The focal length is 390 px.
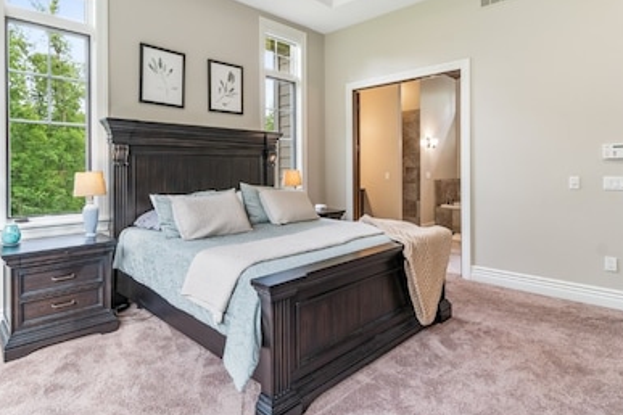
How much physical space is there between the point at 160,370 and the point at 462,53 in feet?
13.3

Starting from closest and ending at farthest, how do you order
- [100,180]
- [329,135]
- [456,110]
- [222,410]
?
[222,410], [100,180], [329,135], [456,110]

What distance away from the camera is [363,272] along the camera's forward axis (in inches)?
94.3

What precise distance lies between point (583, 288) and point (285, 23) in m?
4.27

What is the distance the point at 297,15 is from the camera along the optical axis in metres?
4.76

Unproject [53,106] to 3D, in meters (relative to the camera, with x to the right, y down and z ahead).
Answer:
(-2.16, -0.85, 3.11)

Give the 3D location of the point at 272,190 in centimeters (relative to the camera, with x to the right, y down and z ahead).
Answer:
(-39, -17, 375)

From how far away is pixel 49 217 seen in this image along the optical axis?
120 inches

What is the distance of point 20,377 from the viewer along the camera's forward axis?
7.30ft

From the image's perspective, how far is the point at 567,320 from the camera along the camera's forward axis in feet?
10.7

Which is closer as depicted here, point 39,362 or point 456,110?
point 39,362

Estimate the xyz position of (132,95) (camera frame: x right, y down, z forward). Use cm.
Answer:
(-167, -105, 350)

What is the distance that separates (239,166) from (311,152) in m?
1.43

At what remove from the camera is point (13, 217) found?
2.89 m

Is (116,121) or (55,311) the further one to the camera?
(116,121)

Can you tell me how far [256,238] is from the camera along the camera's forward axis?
9.44ft

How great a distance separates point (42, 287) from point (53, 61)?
186cm

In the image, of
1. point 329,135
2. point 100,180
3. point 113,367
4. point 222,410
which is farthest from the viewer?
point 329,135

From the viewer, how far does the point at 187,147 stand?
3.77 meters

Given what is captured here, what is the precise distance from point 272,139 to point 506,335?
2.98 meters

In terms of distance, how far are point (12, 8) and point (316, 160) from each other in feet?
12.1

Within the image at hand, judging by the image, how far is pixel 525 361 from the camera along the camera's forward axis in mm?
2575

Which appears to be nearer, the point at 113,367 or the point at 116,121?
the point at 113,367
